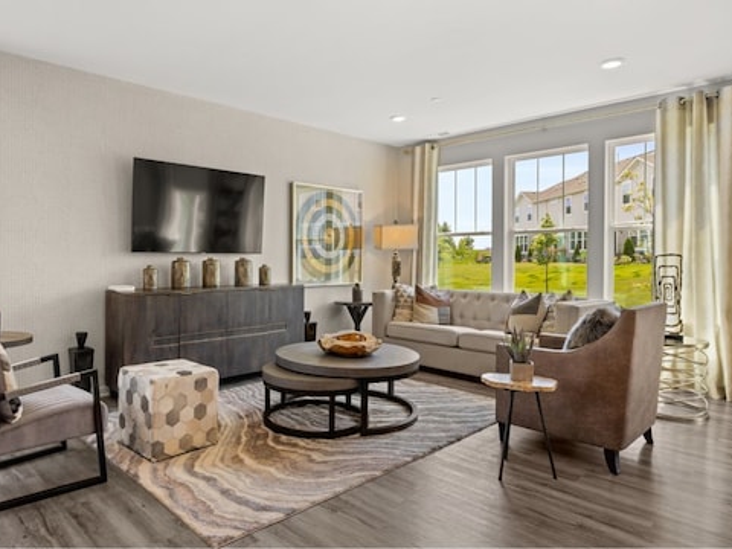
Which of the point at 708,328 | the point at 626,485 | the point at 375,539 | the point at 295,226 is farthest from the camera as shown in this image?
the point at 295,226

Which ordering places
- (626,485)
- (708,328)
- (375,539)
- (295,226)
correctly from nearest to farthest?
(375,539)
(626,485)
(708,328)
(295,226)

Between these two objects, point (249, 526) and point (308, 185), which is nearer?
point (249, 526)

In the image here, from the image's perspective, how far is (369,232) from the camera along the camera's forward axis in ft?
21.8

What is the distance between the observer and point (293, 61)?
155 inches

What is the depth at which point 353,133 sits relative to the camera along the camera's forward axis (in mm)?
6178

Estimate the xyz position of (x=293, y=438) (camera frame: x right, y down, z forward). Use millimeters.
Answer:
(-458, 1030, 3254)

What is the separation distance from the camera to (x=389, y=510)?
7.80 feet

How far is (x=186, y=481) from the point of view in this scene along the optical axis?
260 centimetres

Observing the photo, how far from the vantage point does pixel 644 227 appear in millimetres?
4999

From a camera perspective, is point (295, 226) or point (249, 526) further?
point (295, 226)

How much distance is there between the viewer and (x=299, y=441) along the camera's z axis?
3209mm

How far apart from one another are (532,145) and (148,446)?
15.7ft

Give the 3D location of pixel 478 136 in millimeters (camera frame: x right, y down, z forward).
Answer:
(1303, -1611, 6100)

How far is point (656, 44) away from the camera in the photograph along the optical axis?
367 cm

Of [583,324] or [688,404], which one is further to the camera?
[688,404]

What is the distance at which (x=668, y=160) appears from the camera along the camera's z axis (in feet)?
15.3

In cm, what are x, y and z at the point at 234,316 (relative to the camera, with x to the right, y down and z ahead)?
(-119, 38, 463)

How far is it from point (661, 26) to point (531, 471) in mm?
2885

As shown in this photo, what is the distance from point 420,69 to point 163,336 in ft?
9.68

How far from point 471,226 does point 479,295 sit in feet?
3.34

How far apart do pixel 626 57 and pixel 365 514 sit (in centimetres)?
364

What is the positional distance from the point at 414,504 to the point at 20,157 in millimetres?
3665
